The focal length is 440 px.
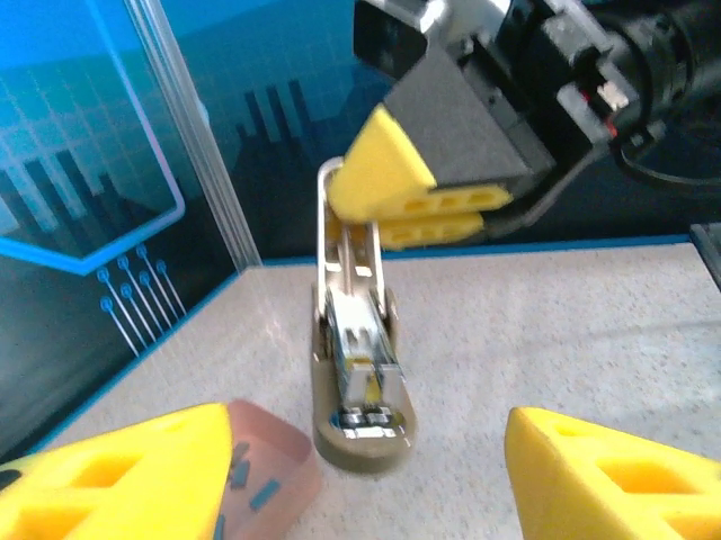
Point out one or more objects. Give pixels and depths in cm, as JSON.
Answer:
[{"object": "stapler", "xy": [361, 371], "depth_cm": 11.9}]

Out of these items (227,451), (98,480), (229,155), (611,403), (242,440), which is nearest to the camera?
(98,480)

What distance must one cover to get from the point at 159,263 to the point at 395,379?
0.682 m

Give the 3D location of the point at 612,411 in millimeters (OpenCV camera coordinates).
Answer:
(207, 117, 357)

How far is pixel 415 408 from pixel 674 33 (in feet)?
1.117

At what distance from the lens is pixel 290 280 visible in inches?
29.46

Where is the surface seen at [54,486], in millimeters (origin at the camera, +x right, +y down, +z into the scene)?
(-43, 31, 61)

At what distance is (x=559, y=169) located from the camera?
0.160 m

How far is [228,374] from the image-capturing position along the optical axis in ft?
1.795

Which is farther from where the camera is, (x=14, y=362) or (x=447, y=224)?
(x=14, y=362)

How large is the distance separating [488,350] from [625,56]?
1.119ft

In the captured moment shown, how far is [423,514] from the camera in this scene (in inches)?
12.65

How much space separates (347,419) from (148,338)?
2.173 ft

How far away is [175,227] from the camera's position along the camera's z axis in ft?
2.447

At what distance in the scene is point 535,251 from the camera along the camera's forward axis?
63.9cm

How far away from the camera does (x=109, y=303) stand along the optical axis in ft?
2.082

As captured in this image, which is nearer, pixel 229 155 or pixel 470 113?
pixel 470 113

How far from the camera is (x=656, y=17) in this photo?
0.175m
